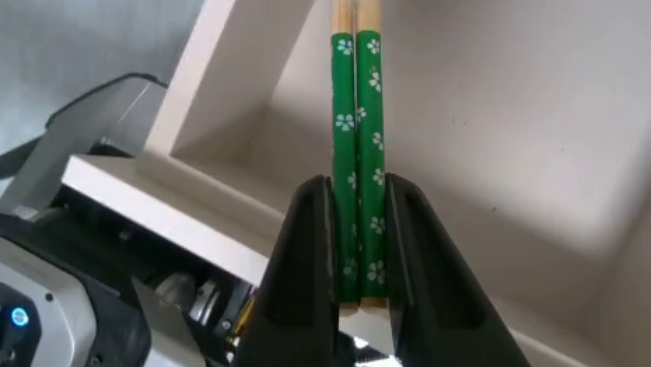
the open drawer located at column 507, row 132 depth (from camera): 38 cm
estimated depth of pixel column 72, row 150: 58 cm
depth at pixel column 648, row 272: 31 cm
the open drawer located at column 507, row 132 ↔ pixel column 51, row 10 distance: 84 cm
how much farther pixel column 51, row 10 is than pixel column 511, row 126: 46 cm
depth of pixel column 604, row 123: 37 cm
